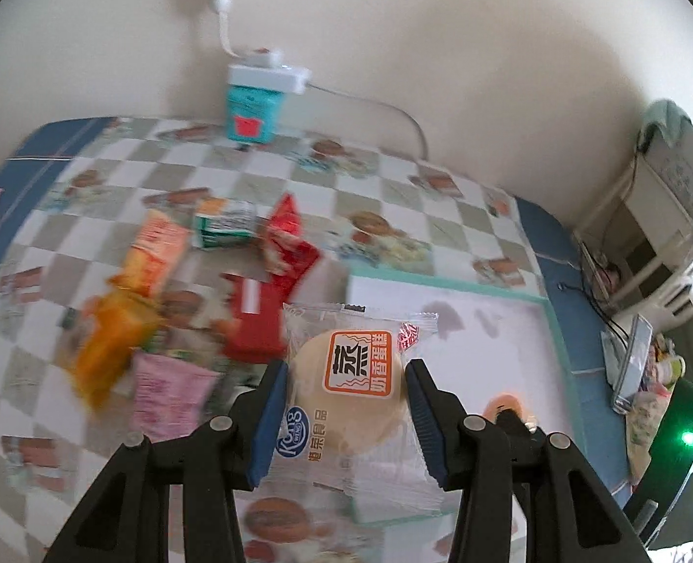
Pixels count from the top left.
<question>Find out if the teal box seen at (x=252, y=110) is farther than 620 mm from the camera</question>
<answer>no</answer>
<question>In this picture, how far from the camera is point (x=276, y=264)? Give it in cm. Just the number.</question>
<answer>26.6</answer>
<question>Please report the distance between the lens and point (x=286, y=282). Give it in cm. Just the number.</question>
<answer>27.0</answer>
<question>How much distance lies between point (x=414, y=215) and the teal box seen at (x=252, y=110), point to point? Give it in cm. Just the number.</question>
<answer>28.2</answer>
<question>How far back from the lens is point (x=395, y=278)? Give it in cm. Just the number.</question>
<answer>30.9</answer>
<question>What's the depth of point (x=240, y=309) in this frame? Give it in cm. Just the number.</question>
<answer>22.3</answer>
